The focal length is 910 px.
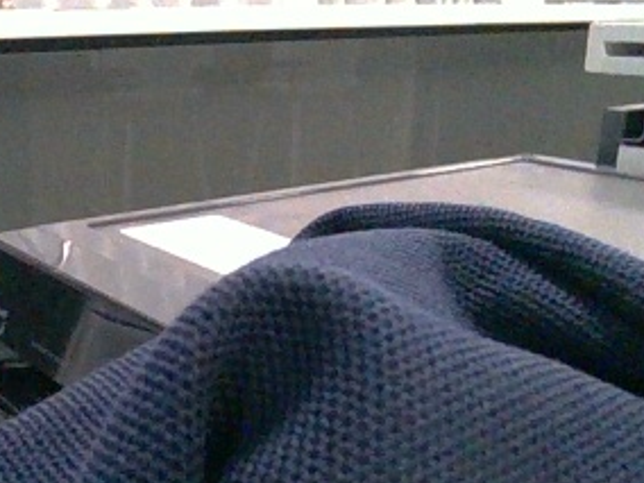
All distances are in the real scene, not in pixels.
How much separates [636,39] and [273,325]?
0.784 m

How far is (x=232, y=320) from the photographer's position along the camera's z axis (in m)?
0.068

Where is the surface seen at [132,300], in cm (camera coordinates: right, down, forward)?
(-8.8, 2.7, 41.0)

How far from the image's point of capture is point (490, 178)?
0.776 m

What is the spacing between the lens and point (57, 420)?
70mm

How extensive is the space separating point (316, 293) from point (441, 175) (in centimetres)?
72.3

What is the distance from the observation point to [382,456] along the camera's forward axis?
0.062m

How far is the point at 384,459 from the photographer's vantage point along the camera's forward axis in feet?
0.205

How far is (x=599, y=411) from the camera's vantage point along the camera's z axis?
0.069 m

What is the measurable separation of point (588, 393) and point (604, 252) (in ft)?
0.048

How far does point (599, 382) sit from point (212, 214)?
528 millimetres

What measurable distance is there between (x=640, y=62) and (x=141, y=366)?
0.786 meters

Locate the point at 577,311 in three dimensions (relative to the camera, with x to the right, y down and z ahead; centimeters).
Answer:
(2.1, 0.6, 7.9)

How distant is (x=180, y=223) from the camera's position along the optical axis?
559mm

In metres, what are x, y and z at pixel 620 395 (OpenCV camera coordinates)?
(0.022, 0.012, 0.071)

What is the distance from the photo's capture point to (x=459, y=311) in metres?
0.081

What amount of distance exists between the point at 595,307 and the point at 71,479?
0.045m

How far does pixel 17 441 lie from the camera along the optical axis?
2.73 inches
